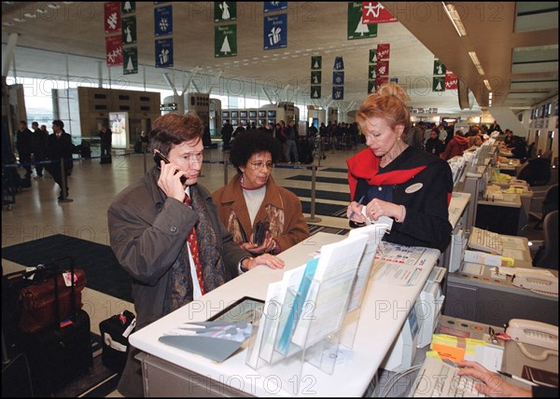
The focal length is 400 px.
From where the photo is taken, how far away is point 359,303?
1322 mm

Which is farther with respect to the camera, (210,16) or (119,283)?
(210,16)

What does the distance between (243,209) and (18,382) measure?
2105 mm

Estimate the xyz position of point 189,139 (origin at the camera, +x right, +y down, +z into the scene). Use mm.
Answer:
(-469, -310, 2057)

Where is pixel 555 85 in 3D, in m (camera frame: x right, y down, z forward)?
(0.98, -0.41, 1.42)

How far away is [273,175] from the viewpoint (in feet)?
44.4

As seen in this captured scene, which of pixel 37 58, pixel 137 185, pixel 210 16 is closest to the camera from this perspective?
pixel 137 185

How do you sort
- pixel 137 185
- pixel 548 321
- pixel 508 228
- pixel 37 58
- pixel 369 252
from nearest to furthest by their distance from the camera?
pixel 369 252 < pixel 137 185 < pixel 548 321 < pixel 508 228 < pixel 37 58

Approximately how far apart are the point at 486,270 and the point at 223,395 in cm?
263

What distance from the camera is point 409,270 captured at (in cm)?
188

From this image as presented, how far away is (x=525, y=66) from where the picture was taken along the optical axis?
6160mm

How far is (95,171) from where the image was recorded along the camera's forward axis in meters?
14.0

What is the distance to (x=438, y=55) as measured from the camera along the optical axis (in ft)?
25.1

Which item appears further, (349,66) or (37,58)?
(349,66)

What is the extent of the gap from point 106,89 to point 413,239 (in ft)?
69.3

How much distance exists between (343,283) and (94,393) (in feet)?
6.44

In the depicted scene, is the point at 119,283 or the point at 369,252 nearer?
the point at 369,252

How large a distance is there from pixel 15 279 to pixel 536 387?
2.98 metres

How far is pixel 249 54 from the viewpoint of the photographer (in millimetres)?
18000

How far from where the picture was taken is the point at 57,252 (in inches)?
215

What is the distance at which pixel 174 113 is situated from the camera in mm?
2170

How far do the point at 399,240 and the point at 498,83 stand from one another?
10.0m

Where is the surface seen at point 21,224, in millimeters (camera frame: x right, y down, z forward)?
(-4393, 420, 6770)
